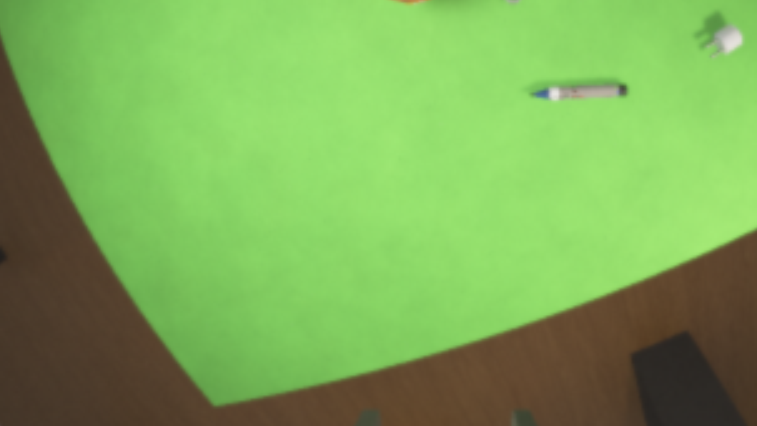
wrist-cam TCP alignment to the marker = right by 14 centimeters and up by 4 centimeters
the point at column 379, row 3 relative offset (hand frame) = left by 7 centimeters, up by 13 centimeters and forward by 38 centimeters
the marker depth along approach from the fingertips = 37 centimeters
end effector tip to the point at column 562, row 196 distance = 41 centimeters
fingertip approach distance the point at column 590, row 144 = 38 centimeters
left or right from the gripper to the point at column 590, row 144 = right
